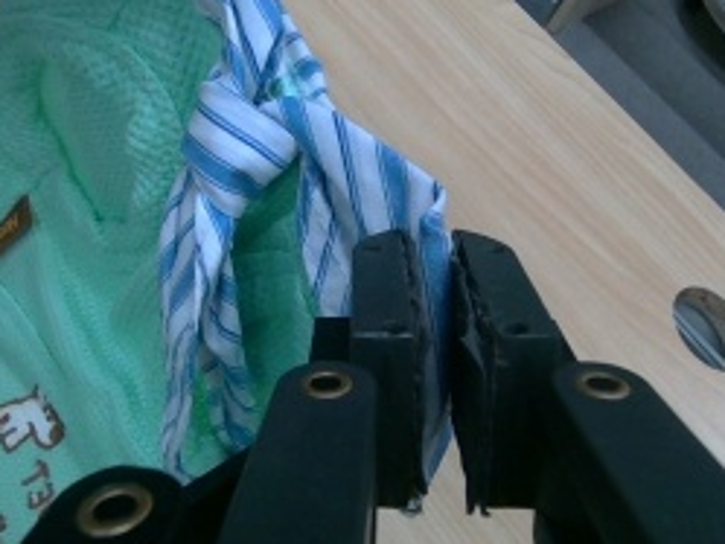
Q: At what distance from the camera does point (307, 266) appear (centimeters)?
A: Looking through the camera, point (307, 266) is about 9.9 cm away.
Q: Tell me if point (490, 164) is nearer to the camera than 50 cm. Write 1 for yes and 0 for no.
A: 1
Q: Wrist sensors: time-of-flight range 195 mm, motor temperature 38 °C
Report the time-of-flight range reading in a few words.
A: 195 mm
Q: How far does point (240, 196) lie from the point of view of this shot (centimeters)?
A: The z-distance from the camera to point (240, 196) is 9.9 cm.
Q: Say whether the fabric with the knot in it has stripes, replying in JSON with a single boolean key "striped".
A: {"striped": true}
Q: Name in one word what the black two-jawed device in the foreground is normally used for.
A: Gripping
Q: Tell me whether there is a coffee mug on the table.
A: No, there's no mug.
Q: If I'm looking through this camera, how far away is the strip near (240, 141) (centimeters)?
A: From where the picture was taken, the strip near (240, 141) is about 9.7 cm away.
